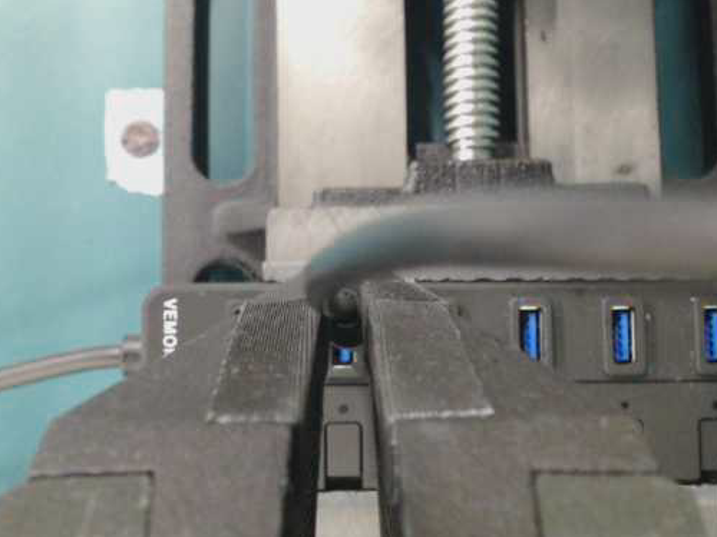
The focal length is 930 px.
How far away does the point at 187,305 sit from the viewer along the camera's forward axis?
20.2 centimetres

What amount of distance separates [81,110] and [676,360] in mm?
174

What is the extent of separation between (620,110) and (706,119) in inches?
1.69

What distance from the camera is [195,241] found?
9.96 inches

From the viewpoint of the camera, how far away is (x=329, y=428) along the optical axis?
20.1cm

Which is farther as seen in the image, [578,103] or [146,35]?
[146,35]

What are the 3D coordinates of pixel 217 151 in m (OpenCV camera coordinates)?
(-0.040, -0.034, 0.267)

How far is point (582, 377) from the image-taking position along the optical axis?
20.5 centimetres

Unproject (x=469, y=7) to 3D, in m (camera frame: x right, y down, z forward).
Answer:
(0.027, -0.063, 0.226)

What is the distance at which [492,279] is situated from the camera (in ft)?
0.680

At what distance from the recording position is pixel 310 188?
235 mm

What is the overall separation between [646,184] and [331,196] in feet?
0.270

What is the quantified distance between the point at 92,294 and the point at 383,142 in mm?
93

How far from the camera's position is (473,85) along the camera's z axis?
0.736 feet

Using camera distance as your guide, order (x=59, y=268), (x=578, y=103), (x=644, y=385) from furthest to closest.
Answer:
(x=59, y=268)
(x=578, y=103)
(x=644, y=385)

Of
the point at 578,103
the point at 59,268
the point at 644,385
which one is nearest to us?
the point at 644,385

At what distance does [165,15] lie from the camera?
0.263 metres

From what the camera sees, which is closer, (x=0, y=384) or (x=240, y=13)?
(x=0, y=384)

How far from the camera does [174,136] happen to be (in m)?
0.257

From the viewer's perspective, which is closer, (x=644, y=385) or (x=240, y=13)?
(x=644, y=385)

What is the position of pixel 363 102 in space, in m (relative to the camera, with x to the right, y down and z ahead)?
(0.001, -0.042, 0.238)

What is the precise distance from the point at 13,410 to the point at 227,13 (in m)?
0.128

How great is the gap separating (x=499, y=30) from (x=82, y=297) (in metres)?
0.137
